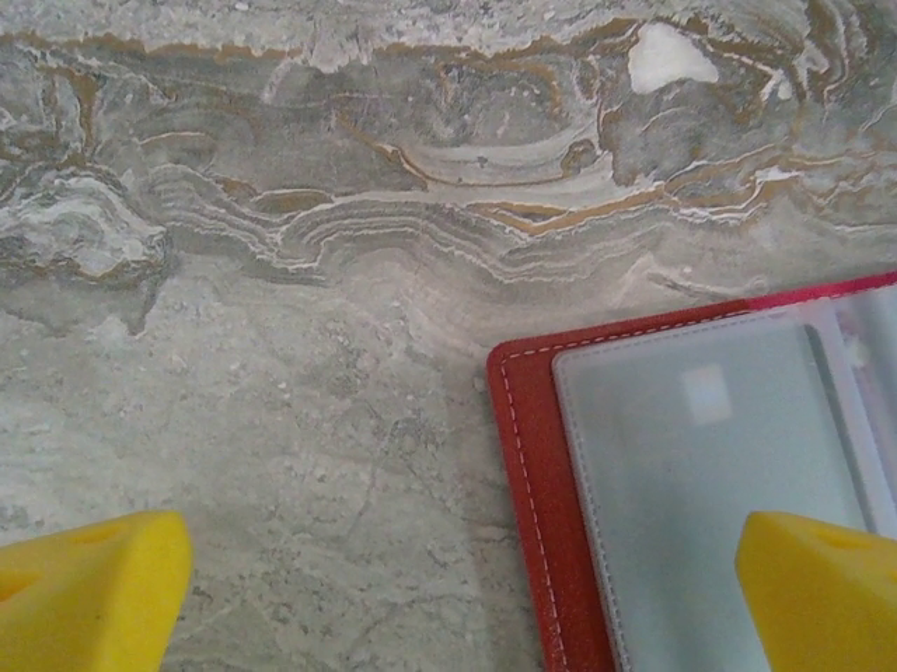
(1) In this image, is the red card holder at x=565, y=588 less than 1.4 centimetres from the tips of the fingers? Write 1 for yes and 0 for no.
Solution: 0
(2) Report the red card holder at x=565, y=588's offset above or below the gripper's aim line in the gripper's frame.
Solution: down 2.1 centimetres
